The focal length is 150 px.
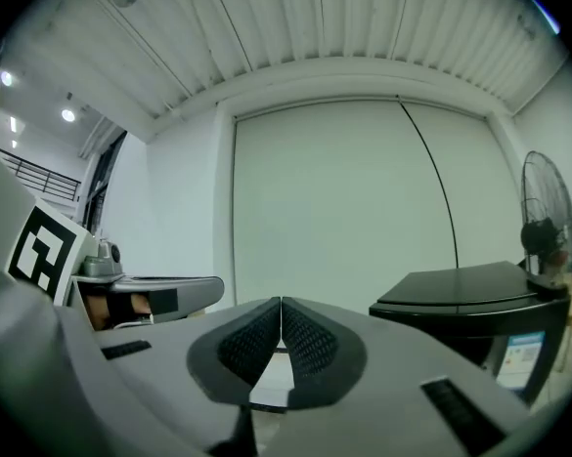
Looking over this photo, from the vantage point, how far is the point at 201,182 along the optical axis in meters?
1.004

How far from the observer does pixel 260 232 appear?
3.525ft

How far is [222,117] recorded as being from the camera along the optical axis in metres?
1.096

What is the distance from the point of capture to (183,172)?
1073mm

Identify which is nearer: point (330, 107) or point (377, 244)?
point (377, 244)

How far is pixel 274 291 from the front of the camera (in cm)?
99.5

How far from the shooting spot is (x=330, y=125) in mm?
1104

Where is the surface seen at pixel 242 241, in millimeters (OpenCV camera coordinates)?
(-333, 100, 1089)

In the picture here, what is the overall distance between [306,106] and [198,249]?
5.113ft

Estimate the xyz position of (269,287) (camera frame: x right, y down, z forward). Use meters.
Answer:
(-0.116, 0.420, 1.005)

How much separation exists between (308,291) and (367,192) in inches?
31.73

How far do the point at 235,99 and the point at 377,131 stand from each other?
1362 millimetres

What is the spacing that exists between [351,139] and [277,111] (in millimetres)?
769

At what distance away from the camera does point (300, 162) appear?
1098 millimetres

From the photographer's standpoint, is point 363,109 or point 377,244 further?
point 363,109

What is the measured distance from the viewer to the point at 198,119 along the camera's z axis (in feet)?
3.863

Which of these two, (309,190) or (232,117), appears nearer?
(309,190)

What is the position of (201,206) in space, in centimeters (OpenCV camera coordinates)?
(-60.0, -15.7, 96.2)

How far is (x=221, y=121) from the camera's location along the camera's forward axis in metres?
1.089

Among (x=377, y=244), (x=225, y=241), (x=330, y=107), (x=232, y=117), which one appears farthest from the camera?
(x=232, y=117)

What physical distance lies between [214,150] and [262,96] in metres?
0.749

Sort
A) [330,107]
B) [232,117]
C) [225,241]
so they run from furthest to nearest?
1. [232,117]
2. [330,107]
3. [225,241]

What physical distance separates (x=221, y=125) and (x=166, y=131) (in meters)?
0.922
